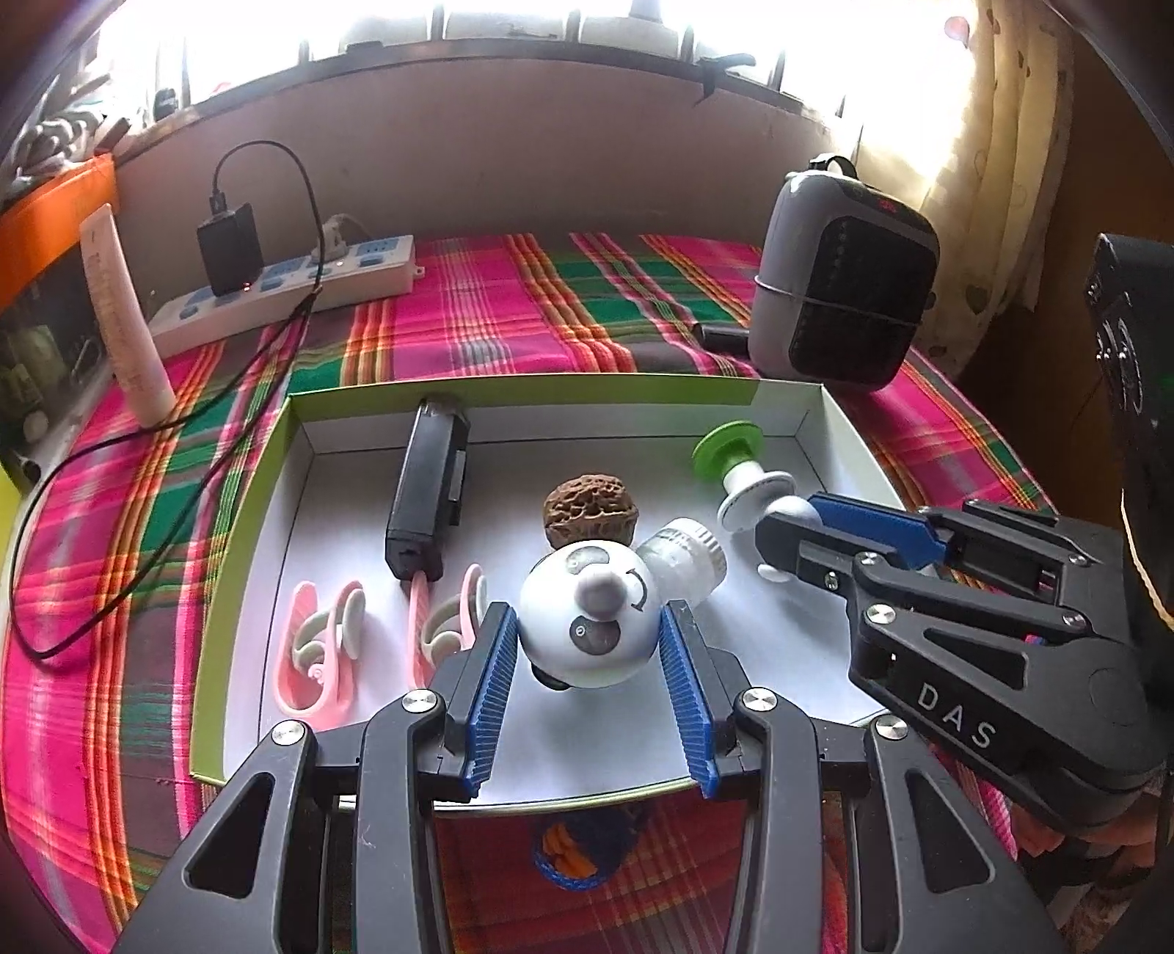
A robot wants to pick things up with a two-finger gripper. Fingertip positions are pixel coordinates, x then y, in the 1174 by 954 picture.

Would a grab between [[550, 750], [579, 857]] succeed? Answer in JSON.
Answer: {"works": true}

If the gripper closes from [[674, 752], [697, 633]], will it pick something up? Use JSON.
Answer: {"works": false, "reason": "misses"}

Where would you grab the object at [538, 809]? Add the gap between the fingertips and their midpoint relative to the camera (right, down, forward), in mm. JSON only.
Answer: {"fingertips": [[547, 762], [561, 851]], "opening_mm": 26, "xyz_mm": [-8, 81, 99]}

